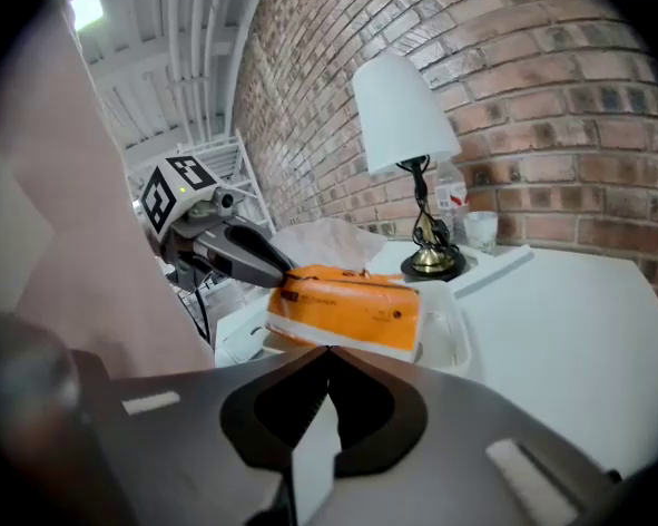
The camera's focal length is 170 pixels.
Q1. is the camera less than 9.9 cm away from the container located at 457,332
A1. no

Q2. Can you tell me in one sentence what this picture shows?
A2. A wide-angle view over a gripper shows another gripper with black-and-white markers at an orange and white package, beside a white table with a lamp against a brick wall.

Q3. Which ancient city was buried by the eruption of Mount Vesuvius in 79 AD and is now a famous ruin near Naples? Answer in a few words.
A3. Pompeii

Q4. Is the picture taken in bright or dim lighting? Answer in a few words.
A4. Bright lighting

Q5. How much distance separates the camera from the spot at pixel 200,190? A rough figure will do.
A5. ~15 cm

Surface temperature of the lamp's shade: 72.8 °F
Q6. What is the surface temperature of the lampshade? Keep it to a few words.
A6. 72.8 °F

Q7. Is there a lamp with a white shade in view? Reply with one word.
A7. Yes

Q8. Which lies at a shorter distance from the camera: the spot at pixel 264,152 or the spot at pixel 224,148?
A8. the spot at pixel 264,152

